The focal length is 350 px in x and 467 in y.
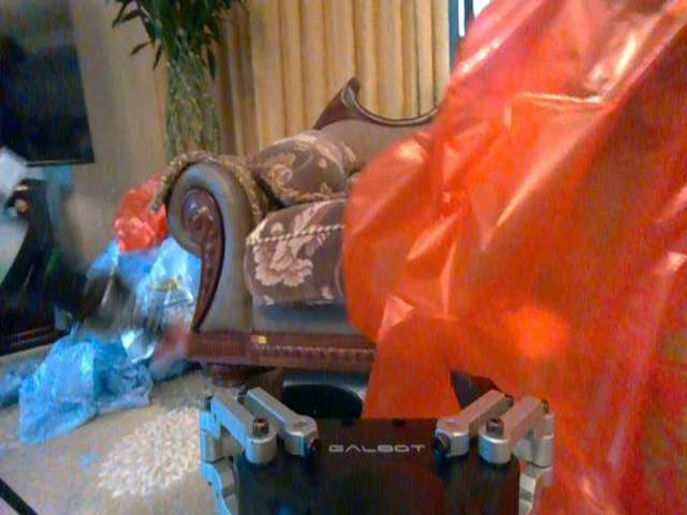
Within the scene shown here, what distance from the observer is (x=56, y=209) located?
6.723 ft

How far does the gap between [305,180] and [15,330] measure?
166.0 centimetres

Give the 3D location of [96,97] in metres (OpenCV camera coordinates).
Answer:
(-1.559, -0.780, 2.146)

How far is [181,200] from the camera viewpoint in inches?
45.09

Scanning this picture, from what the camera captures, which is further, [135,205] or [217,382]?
[135,205]

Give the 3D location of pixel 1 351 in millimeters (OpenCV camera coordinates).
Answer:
(-1654, 311, 1662)

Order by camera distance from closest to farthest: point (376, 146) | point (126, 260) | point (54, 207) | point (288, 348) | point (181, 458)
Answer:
point (181, 458) → point (288, 348) → point (126, 260) → point (376, 146) → point (54, 207)

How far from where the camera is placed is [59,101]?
6.622 feet

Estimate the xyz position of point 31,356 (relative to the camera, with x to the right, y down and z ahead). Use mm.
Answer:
(-1512, 330, 1659)

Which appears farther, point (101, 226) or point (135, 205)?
point (101, 226)

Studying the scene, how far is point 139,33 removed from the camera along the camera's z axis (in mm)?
2267

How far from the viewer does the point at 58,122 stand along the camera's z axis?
202.0cm

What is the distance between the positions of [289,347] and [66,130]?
6.277ft

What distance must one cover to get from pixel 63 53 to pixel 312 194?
1937mm

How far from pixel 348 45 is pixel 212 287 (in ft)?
5.69

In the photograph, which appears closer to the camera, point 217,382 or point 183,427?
point 183,427

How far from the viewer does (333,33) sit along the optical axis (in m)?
2.38

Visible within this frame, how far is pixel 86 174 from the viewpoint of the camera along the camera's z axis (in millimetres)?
2138

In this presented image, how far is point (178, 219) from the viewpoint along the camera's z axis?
45.47 inches

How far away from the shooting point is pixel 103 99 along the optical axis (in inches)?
85.83

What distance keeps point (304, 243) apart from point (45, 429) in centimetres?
92.1

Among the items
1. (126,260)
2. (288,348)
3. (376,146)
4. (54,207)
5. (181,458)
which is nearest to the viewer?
(181,458)

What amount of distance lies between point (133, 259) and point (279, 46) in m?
1.61
